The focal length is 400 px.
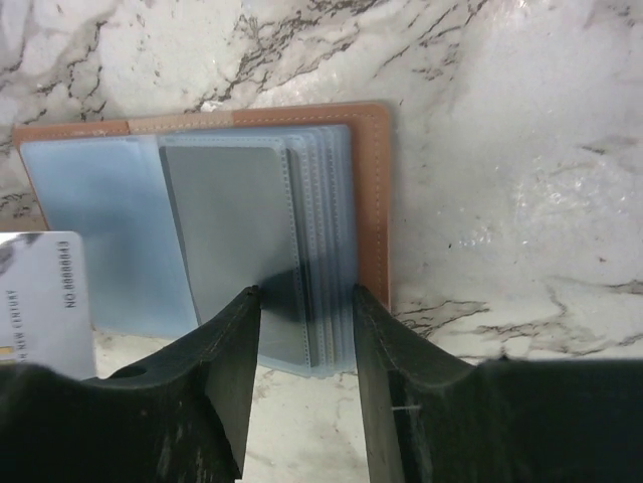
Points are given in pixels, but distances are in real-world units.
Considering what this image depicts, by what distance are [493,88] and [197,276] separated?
5.15 inches

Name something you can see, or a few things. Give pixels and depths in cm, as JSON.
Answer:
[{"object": "grey credit card", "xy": [229, 226], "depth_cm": 14.7}]

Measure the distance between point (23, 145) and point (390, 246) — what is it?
0.153 meters

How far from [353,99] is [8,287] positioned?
0.429 ft

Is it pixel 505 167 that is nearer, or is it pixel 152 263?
pixel 505 167

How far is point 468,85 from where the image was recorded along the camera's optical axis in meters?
0.123

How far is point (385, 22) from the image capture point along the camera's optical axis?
0.402 feet

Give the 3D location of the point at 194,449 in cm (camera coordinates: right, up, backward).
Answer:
(-2.2, -3.5, -6.7)

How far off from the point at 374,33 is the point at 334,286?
8.5 centimetres

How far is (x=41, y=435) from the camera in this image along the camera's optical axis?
37 millimetres

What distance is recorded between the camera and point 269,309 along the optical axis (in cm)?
15.2

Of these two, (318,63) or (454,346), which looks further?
(454,346)

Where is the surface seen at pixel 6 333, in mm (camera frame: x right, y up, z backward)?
(-107, -30, -130)

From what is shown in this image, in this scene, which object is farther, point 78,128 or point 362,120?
point 78,128

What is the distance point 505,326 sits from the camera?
15.2 centimetres

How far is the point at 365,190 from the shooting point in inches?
5.46

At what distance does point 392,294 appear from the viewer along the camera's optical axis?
15.9cm

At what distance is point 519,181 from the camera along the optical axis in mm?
130
